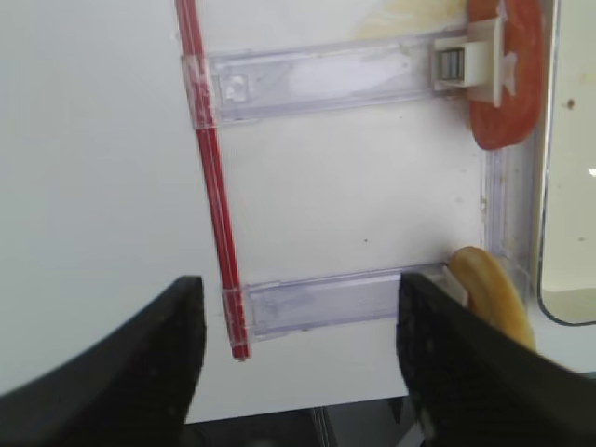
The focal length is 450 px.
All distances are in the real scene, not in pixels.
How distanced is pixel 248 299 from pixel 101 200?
0.11 meters

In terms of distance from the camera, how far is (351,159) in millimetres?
269

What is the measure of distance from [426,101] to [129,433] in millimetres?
233

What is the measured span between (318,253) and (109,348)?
0.21 meters

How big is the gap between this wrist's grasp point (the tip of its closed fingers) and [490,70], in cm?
15.2

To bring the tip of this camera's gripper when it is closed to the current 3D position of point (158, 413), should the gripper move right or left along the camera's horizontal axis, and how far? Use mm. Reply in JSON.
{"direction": "left", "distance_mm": 27}

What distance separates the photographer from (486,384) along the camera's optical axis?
70 millimetres

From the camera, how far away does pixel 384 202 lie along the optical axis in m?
0.28

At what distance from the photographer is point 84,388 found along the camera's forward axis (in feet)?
0.22

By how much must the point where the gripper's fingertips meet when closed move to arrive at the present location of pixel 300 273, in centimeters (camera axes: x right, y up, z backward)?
(0.0, -1.8, -16.8)

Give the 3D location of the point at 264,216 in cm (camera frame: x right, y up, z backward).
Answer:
(-2.1, -0.9, -27.6)

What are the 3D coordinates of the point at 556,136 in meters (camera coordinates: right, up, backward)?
(0.151, 0.038, -0.271)

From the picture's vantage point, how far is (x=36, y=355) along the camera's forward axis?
295 millimetres

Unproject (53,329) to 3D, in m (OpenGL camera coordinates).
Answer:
(-0.155, -0.081, -0.290)

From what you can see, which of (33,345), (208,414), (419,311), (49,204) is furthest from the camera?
(208,414)

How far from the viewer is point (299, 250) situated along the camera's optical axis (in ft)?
0.93

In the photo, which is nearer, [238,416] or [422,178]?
[422,178]

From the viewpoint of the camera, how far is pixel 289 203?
0.28 metres

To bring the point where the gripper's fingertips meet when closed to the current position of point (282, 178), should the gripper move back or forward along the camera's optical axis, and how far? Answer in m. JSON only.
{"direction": "forward", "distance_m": 0.149}

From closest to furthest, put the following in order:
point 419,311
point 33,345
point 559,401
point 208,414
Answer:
point 559,401, point 419,311, point 33,345, point 208,414

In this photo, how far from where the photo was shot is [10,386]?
301mm

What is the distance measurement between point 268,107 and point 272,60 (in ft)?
0.08

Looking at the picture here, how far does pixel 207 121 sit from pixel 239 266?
0.09 m

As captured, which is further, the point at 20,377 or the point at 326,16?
the point at 20,377

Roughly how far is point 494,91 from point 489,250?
0.12 meters

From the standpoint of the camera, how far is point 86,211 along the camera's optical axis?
268 millimetres

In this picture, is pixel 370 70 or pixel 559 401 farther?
pixel 370 70
